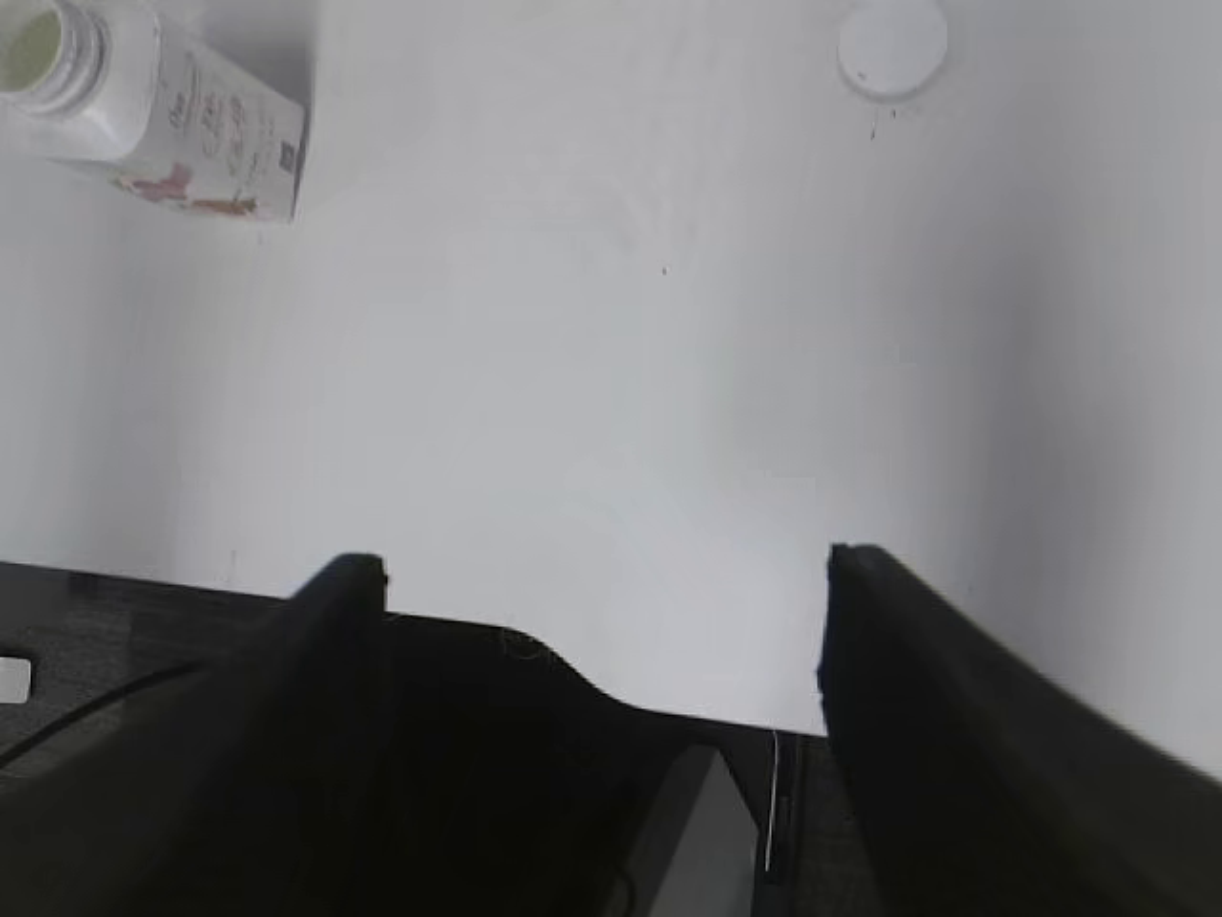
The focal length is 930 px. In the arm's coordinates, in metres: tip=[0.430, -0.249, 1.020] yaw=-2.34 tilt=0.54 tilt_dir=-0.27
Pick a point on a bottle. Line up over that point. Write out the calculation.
Bottle: at (111, 94)
Where the gripper would land: (773, 514)
Error right in the picture ≈ -0.206 m
Error up in the picture ≈ 0.144 m
Picture right, in the arm's axes = (cos(yaw), sin(yaw)) = (cos(-2.34), sin(-2.34)) = (-0.696, -0.718)
Picture up, in the arm's axes = (-sin(yaw), cos(yaw)) = (0.718, -0.696)
Move = error right · picture right + error up · picture up = -0.206 · (-0.696, -0.718) + 0.144 · (0.718, -0.696) = (0.247, 0.048) m
New position = tip + move = (0.430, -0.249) + (0.247, 0.048) = (0.677, -0.201) m
Length of the move = √(0.247² + 0.048²) = 0.252 m
Lined up before the move (within 0.02 m)? 0.252 ≥ 0.02, so no
